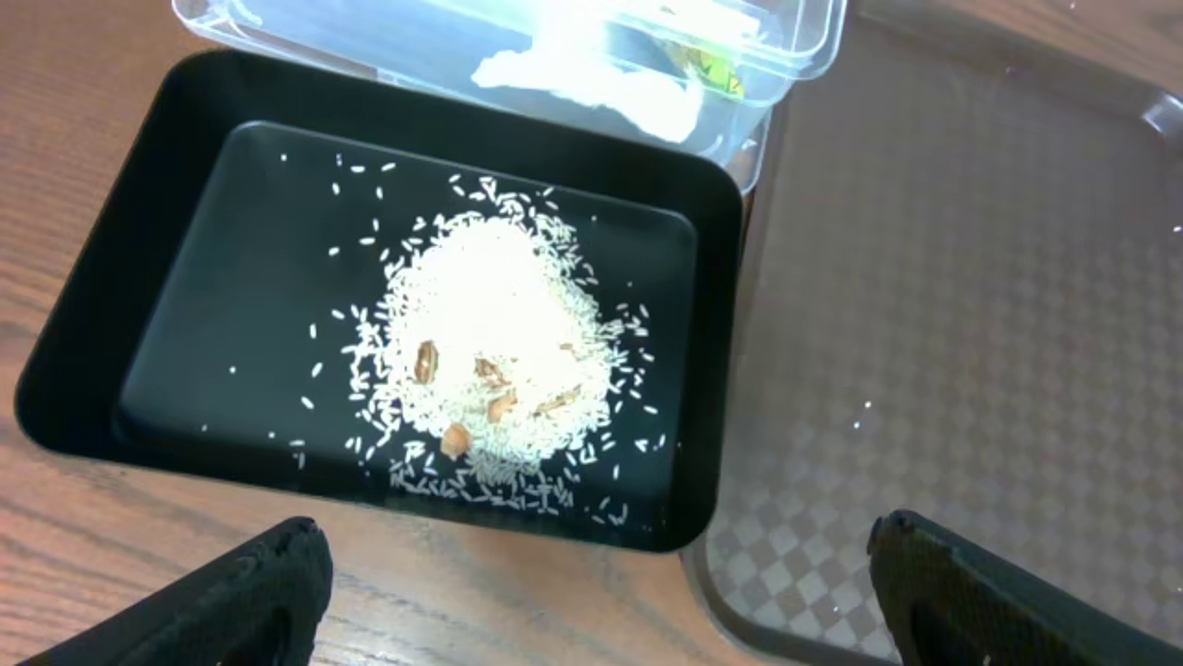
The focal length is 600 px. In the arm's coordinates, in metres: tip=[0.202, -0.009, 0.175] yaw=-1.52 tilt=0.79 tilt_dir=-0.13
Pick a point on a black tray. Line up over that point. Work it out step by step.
Black tray: at (204, 283)
Going straight down, the gripper lands at: (522, 536)
Offset right in the picture ≈ -0.154 m
Offset up in the picture ≈ 0.112 m
Picture right, in the arm's axes = (cos(yaw), sin(yaw)) = (cos(-1.52), sin(-1.52)) = (0.051, -0.999)
Picture up, in the arm's axes = (-sin(yaw), cos(yaw)) = (0.999, 0.051)
Move = offset right × picture right + offset up × picture up = -0.154 × (0.051, -0.999) + 0.112 × (0.999, 0.051) = (0.104, 0.160) m
Goal = tip + move = (0.202, -0.009) + (0.104, 0.160) = (0.306, 0.151) m
Distance to move = √(0.104² + 0.160²) = 0.191 m
Already lined up (within 0.02 m)? 0.191 ≥ 0.02, so no
